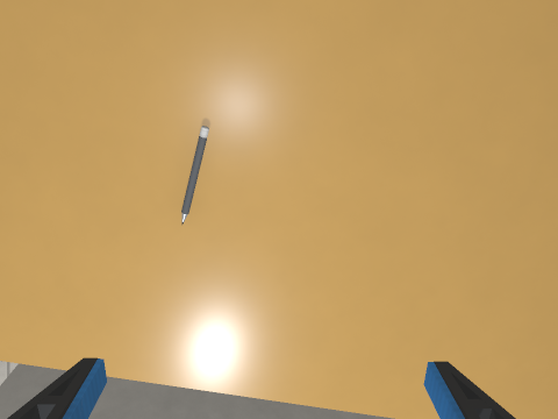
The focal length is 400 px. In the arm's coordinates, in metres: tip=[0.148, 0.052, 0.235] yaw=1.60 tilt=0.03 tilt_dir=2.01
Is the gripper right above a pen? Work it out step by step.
Pen: pixel (194, 172)
Going straight down, the gripper lands at: (260, 178)
Gap right in the image ≈ -0.062 m
Gap up in the image ≈ 0.007 m
Image right, in the arm's axes = (cos(yaw), sin(yaw)) = (cos(1.60), sin(1.60)) = (-0.029, 1.000)
Image up, in the arm's axes = (-sin(yaw), cos(yaw)) = (-1.000, -0.029)
Move = gap right × image right + gap up × image up = -0.062 × (-0.029, 1.000) + 0.007 × (-1.000, -0.029) = (-0.005, -0.062) m
Target = tip + move = (0.148, 0.052) + (-0.005, -0.062) = (0.143, -0.010) m
Length of the move = √((-0.005)² + (-0.062)²) = 0.062 m
Lined up (within 0.02 m)? 0.062 ≥ 0.02, so no
